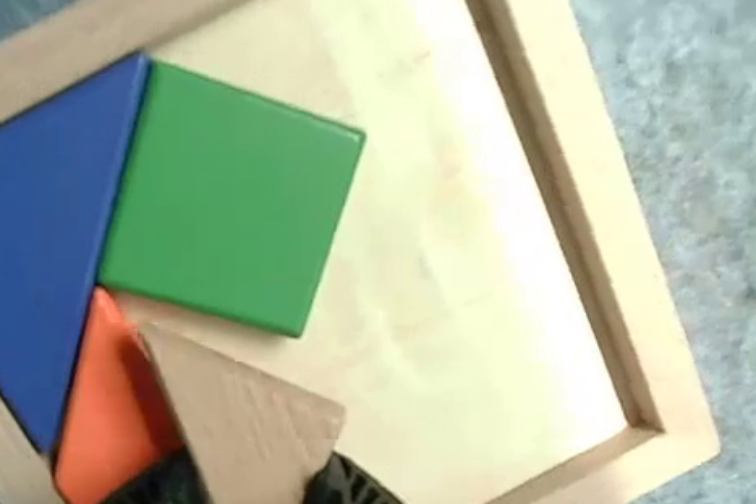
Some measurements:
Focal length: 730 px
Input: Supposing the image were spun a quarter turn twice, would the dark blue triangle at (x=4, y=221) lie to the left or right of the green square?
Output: right
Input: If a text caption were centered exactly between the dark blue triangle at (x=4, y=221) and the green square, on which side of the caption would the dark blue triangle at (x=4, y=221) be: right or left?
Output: left
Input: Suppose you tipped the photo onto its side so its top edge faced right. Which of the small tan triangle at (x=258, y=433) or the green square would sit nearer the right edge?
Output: the green square
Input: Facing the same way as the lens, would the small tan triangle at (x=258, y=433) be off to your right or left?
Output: left
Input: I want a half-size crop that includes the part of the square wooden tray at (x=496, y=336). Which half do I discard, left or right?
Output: left
